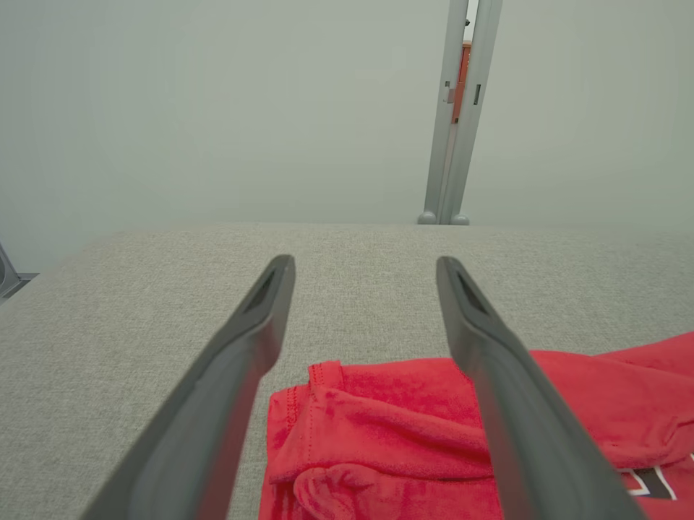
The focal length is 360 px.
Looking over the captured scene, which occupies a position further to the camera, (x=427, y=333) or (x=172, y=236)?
(x=172, y=236)

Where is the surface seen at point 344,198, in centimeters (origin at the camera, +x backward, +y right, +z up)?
(-74.4, -0.5, 13.2)

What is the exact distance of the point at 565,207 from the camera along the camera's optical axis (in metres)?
0.735

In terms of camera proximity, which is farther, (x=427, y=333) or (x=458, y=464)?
(x=427, y=333)

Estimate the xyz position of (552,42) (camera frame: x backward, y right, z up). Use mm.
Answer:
(-566, 349, 370)

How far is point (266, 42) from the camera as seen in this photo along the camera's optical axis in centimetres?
58.6

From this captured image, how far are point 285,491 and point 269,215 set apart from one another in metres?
0.644

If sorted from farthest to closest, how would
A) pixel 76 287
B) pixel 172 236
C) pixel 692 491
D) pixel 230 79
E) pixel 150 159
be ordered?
pixel 150 159, pixel 230 79, pixel 172 236, pixel 76 287, pixel 692 491

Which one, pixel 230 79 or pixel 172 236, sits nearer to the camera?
pixel 172 236

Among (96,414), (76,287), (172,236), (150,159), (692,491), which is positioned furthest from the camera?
(150,159)

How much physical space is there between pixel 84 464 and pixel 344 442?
15.1cm

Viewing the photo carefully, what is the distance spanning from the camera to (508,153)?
2.212ft

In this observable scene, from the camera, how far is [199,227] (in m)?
0.436

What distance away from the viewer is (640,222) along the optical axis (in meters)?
0.750

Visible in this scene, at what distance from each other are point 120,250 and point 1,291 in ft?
2.317

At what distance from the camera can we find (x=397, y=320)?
0.939 ft

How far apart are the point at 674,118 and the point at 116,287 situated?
3.086 feet

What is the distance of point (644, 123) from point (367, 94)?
533 mm

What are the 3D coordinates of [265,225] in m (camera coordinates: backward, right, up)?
(-0.436, -0.100, 0.043)

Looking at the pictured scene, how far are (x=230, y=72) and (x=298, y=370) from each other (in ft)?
1.887

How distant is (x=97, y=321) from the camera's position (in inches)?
11.62

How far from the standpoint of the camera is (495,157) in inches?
26.77

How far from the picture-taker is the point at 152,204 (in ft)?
2.465
